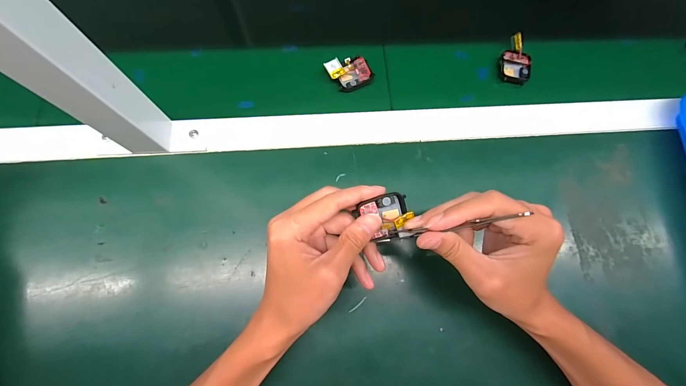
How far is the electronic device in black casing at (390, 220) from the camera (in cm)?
27.0
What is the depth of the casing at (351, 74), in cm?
38.2
